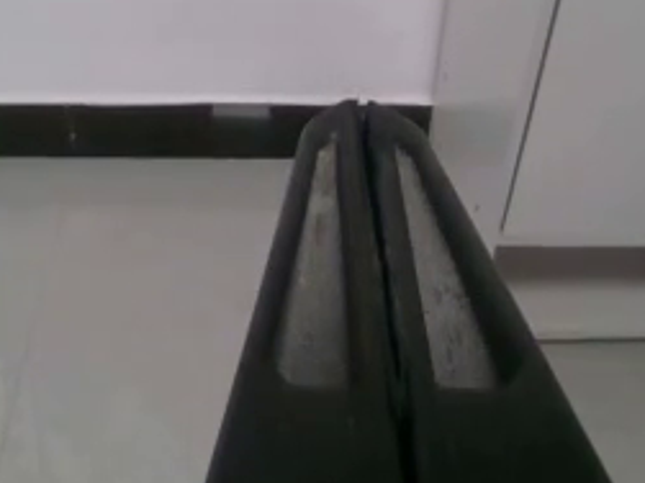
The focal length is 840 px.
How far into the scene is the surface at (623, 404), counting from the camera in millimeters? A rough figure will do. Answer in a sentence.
The surface at (623, 404) sits 675 mm from the camera.

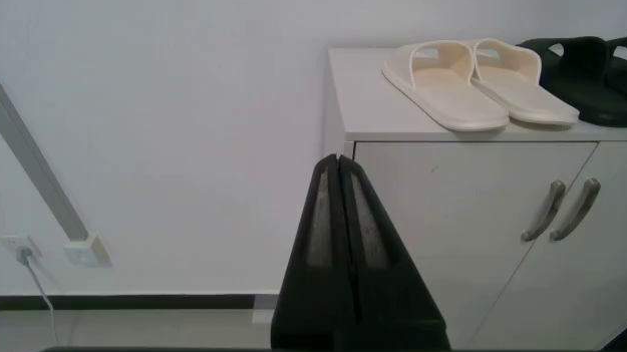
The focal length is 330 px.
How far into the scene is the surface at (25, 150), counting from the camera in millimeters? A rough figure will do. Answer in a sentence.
The surface at (25, 150) sits 531 mm from the camera.

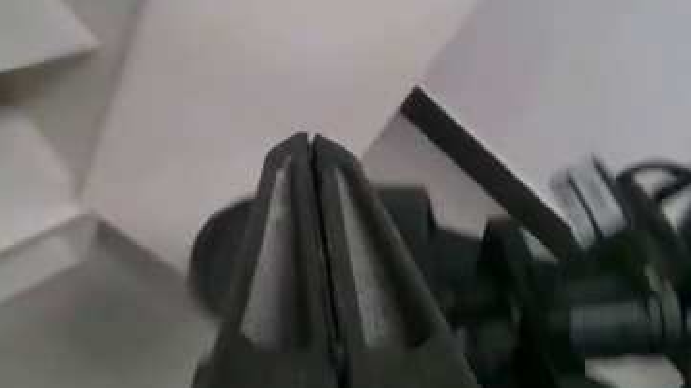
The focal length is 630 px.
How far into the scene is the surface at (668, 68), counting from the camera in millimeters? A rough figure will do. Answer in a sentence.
The surface at (668, 68) sits 1175 mm from the camera.

